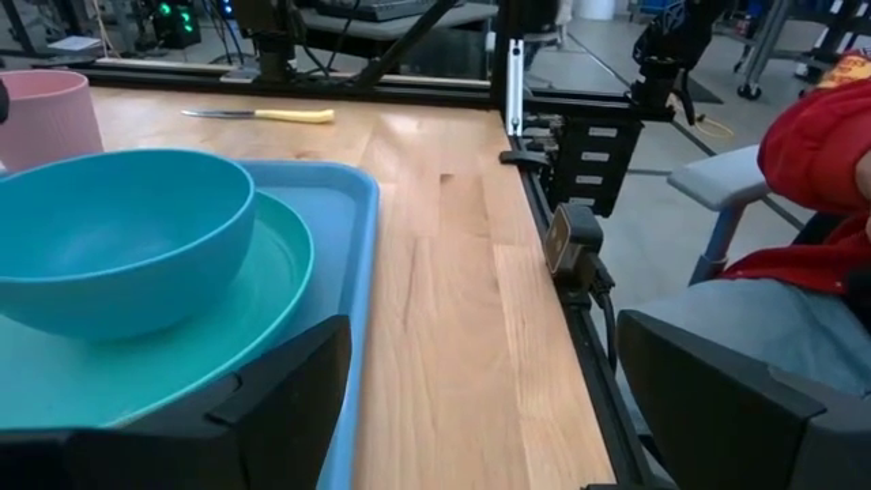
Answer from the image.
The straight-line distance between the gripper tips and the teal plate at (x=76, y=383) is 24.8 cm.
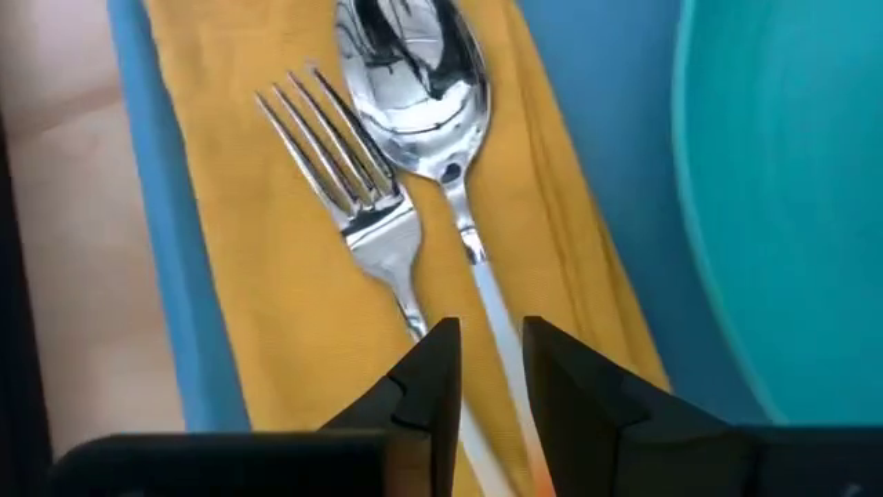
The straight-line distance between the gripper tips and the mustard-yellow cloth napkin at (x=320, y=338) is 5.5 cm.
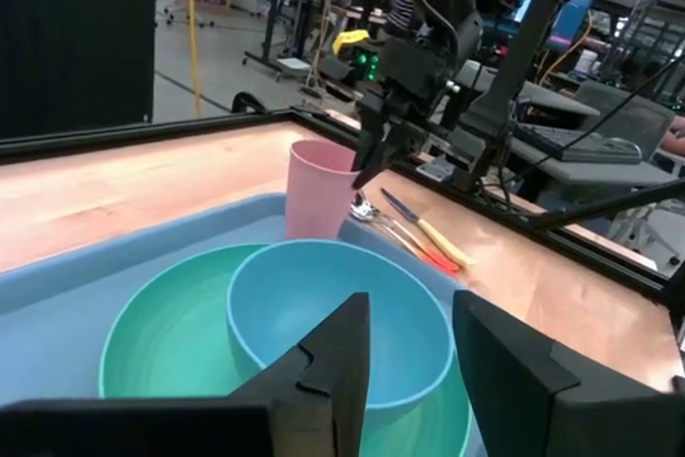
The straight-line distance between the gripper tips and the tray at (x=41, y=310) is 31.2 cm.
